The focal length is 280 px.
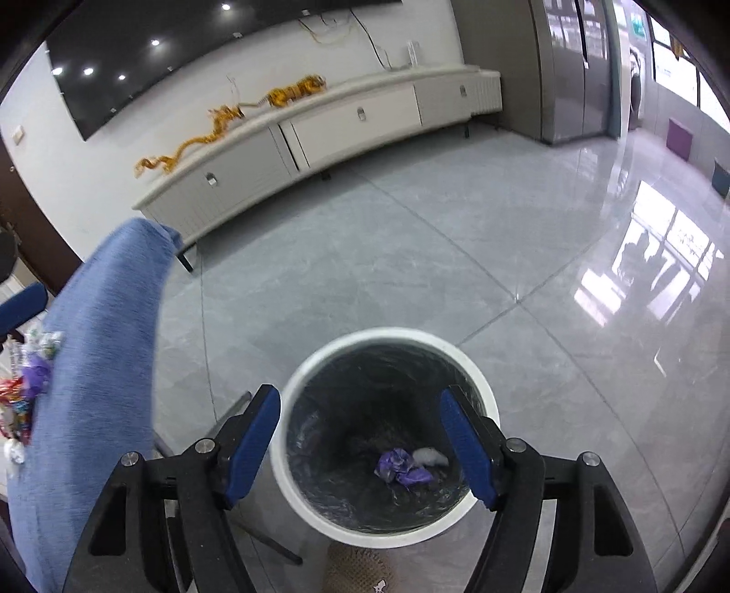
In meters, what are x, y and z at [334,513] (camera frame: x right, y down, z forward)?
(-0.027, 0.209, 0.246)

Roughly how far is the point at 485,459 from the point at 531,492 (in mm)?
19

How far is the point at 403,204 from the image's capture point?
0.930 meters

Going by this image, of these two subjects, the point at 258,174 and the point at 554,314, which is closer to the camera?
the point at 554,314

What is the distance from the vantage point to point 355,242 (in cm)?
86.8

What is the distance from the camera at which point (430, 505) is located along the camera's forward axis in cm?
24.4

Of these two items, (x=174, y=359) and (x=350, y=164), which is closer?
(x=174, y=359)

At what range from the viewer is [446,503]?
0.756 ft

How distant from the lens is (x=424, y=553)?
0.361 m

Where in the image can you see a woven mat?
(361, 570)

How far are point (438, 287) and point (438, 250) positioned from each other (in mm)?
136

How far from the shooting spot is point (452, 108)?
3.332ft

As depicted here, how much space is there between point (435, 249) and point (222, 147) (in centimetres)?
81.8

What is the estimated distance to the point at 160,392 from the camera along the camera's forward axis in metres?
0.722

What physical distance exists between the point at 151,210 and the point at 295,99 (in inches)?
28.51

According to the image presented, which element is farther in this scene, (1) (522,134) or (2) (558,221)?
(1) (522,134)

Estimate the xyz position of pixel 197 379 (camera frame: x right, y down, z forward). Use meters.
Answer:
(-0.483, 0.183, 0.717)

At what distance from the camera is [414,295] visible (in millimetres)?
694
